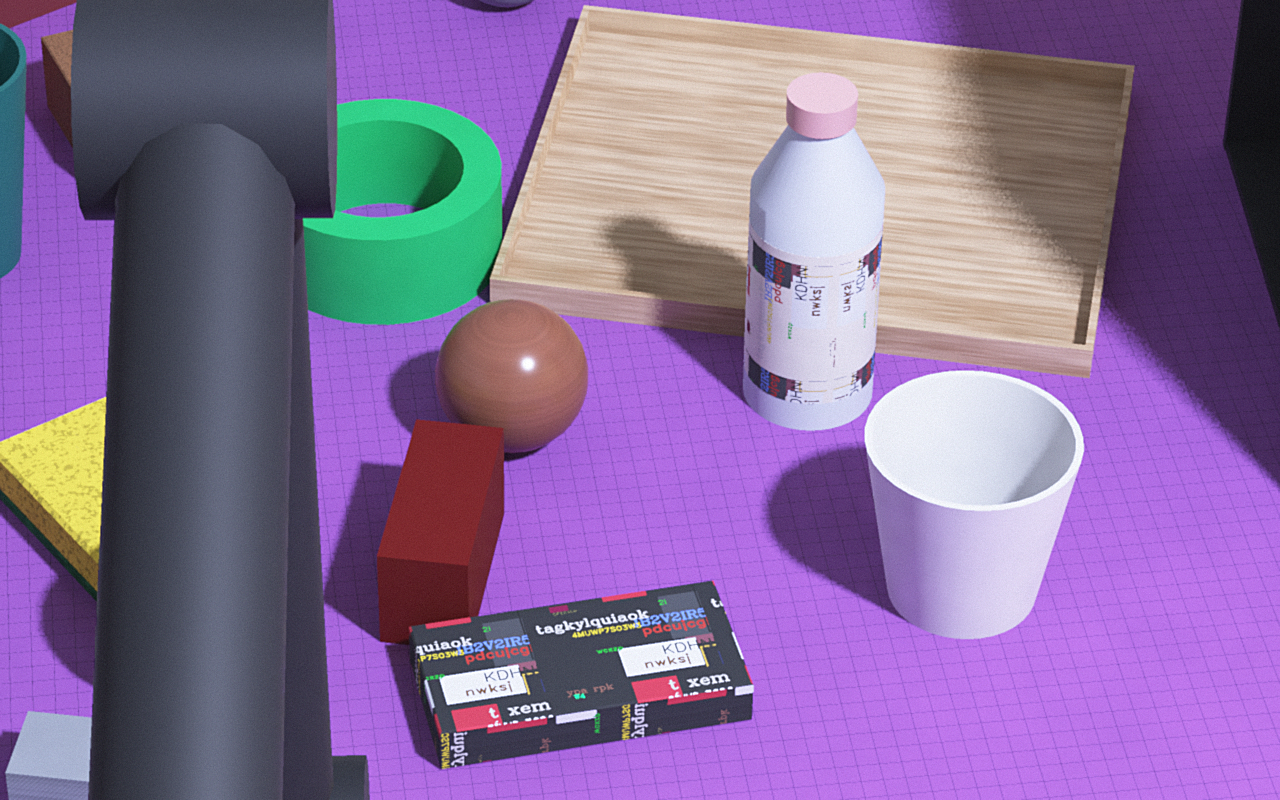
please estimate depth for the tray near x=937, y=136
Answer in metres.
Around 1.93 metres.
Checking: how far is the ball near x=513, y=372 from my camera right now in metres?
Around 1.70 metres.
Report the point-to-point distance between the tray near x=937, y=136 and the bottle near x=813, y=264. Answer in metres.
Around 0.25 metres.
